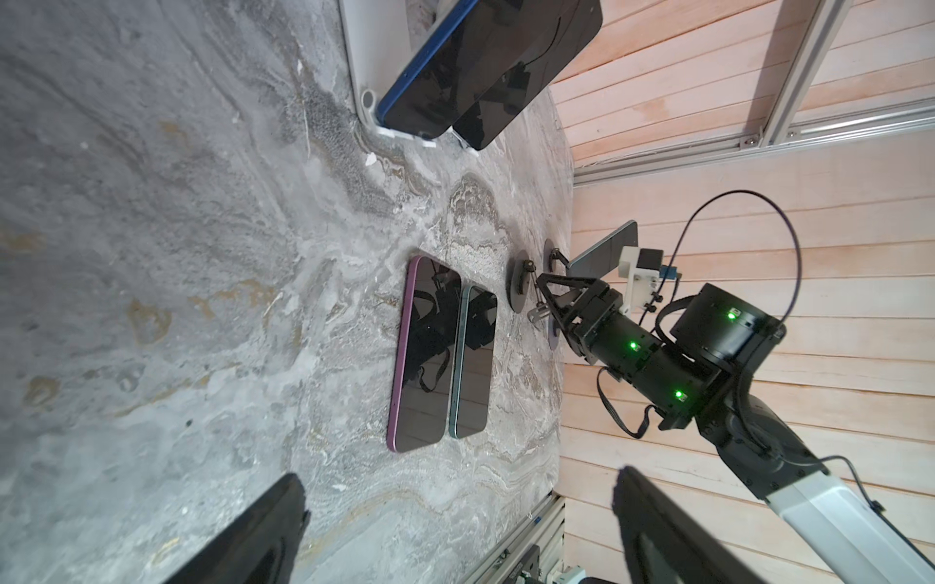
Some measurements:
the purple-edged phone seen at (433, 282) distance along gripper axis (cm)	20
the blue-edged phone seen at (478, 301) distance (gripper tips) (cm)	26
lateral correction for the purple-edged phone seen at (433, 282)	left
